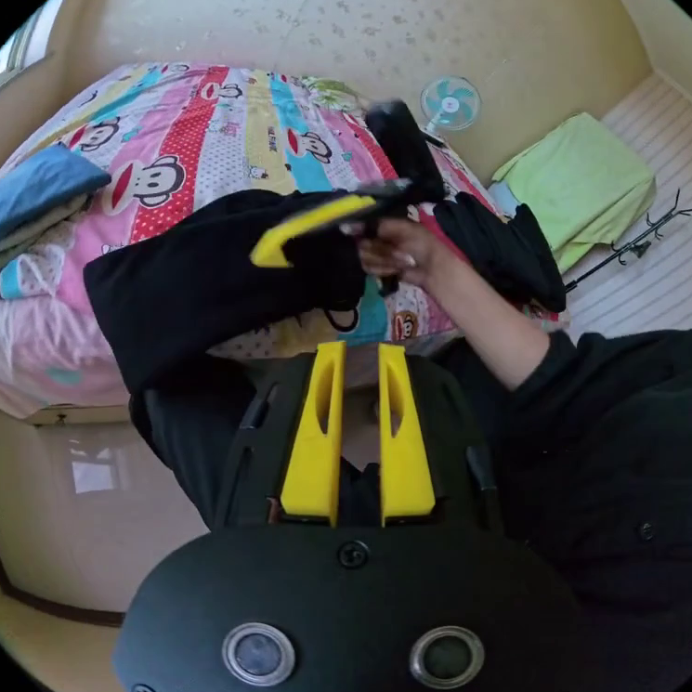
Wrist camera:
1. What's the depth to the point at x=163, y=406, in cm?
31.1
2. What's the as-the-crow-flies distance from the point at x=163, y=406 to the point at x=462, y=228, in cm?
75.5
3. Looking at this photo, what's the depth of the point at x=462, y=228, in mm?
619
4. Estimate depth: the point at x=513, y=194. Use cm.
166.7
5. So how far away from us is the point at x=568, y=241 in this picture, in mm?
1385
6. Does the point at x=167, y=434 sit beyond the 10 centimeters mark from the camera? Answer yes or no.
Yes
